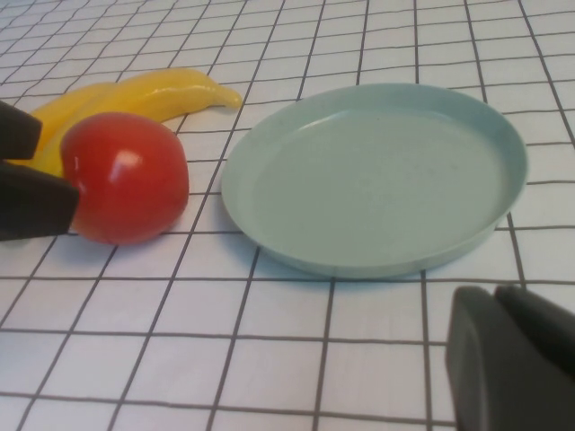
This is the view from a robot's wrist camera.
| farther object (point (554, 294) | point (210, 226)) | Point (210, 226). |
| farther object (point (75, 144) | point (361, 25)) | Point (361, 25). |
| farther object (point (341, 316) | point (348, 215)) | Point (348, 215). |
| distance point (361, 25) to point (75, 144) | 351 mm. |
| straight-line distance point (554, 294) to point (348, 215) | 123 mm. |
